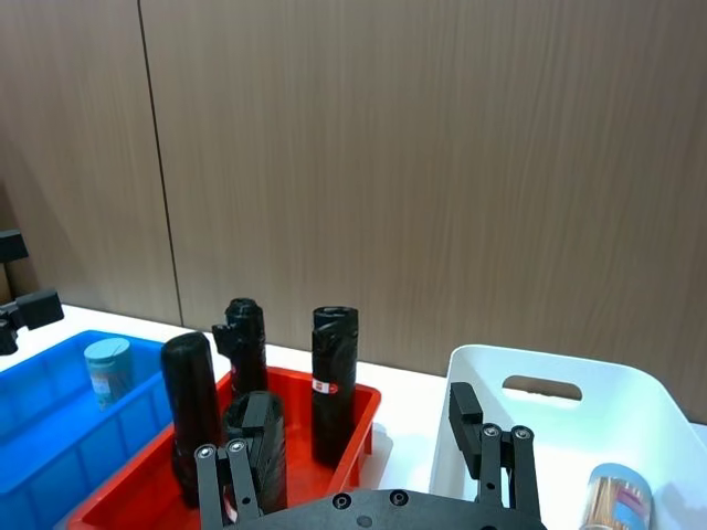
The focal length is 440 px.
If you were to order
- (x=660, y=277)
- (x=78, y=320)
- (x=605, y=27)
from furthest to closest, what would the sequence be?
(x=78, y=320) > (x=660, y=277) > (x=605, y=27)

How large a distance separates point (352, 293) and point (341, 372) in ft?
0.675

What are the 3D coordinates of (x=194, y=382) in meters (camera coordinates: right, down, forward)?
(-0.130, 0.098, 0.361)

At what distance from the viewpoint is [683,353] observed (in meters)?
0.495

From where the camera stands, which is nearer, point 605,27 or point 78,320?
point 605,27

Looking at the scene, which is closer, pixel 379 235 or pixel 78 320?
pixel 379 235

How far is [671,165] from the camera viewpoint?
44.2 centimetres

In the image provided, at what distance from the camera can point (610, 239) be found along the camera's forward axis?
1.586ft

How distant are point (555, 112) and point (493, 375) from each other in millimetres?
291

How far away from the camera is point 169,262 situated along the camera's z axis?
0.709 m

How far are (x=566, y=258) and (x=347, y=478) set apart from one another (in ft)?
1.140

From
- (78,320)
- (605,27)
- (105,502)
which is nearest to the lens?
(105,502)

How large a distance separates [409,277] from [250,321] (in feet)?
0.762

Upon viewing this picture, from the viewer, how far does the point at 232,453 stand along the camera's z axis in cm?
13.4

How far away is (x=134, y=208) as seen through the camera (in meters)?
0.697

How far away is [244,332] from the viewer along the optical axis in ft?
1.452

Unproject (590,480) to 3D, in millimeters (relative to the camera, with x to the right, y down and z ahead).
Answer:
(217, 196, 391)

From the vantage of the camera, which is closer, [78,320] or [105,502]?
[105,502]

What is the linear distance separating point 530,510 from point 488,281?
1.489ft

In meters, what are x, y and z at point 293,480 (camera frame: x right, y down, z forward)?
(-0.058, 0.215, 0.431)

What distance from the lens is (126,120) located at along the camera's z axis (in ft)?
2.133

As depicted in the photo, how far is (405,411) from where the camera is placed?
545mm

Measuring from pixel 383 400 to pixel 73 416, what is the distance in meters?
0.379
